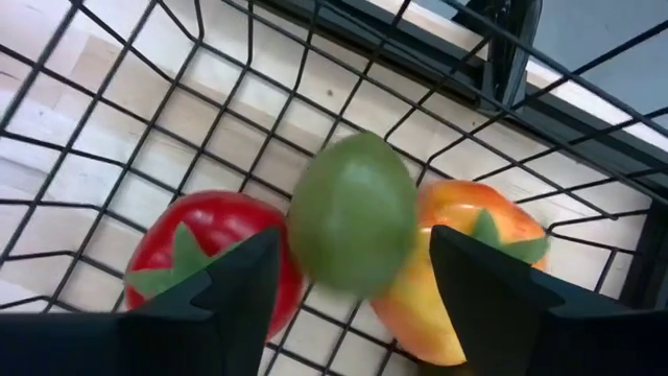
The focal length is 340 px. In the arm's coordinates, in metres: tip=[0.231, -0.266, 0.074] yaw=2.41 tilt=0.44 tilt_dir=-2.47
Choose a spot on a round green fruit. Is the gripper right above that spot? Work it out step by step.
Round green fruit: at (351, 217)
Going straight down, the gripper lands at: (363, 242)
Offset right in the image ≈ -0.005 m
Offset up in the image ≈ 0.008 m
Image right, in the arm's axes = (cos(yaw), sin(yaw)) = (cos(2.41), sin(2.41)) = (-0.744, 0.668)
Image up, in the arm's axes = (-sin(yaw), cos(yaw)) = (-0.668, -0.744)
Move = offset right × image right + offset up × image up = -0.005 × (-0.744, 0.668) + 0.008 × (-0.668, -0.744) = (-0.002, -0.009) m
Target = tip + move = (0.231, -0.266) + (-0.002, -0.009) = (0.229, -0.275) m
Distance to move = √((-0.002)² + (-0.009)²) = 0.009 m
Lined up (within 0.02 m)? 0.009 < 0.02, so yes
